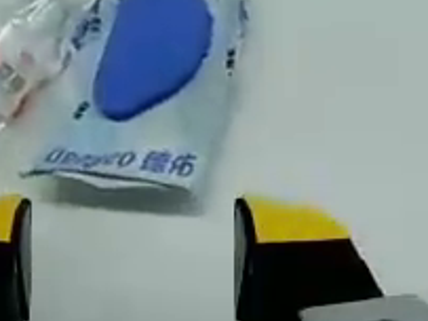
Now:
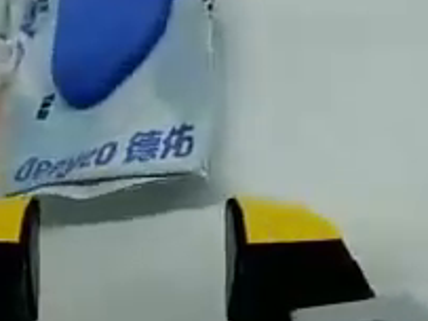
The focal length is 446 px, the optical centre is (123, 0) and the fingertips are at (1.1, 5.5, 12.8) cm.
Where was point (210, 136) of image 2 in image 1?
[207, 167]
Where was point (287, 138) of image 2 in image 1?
[261, 182]
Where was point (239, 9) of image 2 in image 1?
[253, 79]
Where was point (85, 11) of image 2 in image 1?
[131, 45]
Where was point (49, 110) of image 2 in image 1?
[83, 114]
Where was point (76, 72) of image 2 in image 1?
[113, 91]
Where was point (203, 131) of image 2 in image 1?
[202, 163]
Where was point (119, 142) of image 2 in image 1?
[137, 153]
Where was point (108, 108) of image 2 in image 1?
[133, 125]
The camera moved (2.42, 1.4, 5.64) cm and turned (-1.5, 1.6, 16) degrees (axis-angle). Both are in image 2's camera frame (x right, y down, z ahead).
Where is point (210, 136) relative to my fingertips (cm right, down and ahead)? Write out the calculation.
Same point in image 1: (207, 167)
Lens distortion: too large to triangulate
Depth ≈ 15.4 cm
Right of the camera ≈ 3.2 cm
Down from the camera ≈ 4.9 cm
From the fingertips = (right, down, depth) − fingertips = (3.2, 4.9, 15.4) − (1.1, 5.5, 12.8) = (2.1, -0.6, 2.6) cm
Would the fingertips close on that exact spot? no
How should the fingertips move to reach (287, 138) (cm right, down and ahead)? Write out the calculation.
Same point in image 1: (261, 182)
Lens distortion: too large to triangulate
Depth ≈ 14.2 cm
Right of the camera ≈ 5.7 cm
Down from the camera ≈ 4.8 cm
From the fingertips = (right, down, depth) − fingertips = (5.7, 4.8, 14.2) − (1.1, 5.5, 12.8) = (4.6, -0.7, 1.4) cm
Would the fingertips close on that exact spot? maybe
